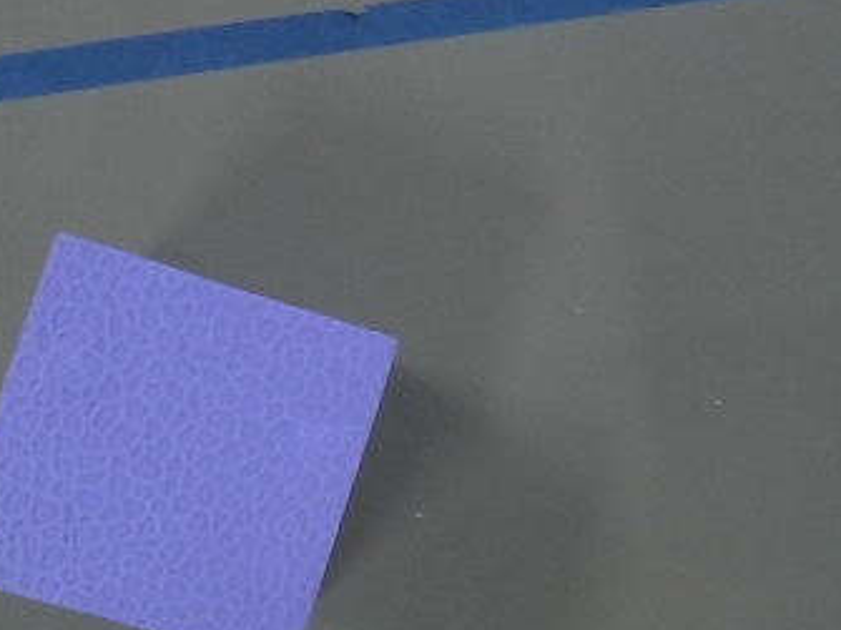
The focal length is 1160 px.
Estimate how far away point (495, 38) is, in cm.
27.1
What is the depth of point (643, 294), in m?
0.275
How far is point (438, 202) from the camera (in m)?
0.268
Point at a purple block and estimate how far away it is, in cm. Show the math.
Position in the image: (169, 463)
Edges: (117, 620), (222, 287)
Size in pixels = √((222 - 117)² + (620 - 287)²) = 349 px
Physical size ≈ 5.8 cm
Distance from the camera = focal length · physical size / size in pixels = 1160 · 5.8 / 349 = 19.3 cm
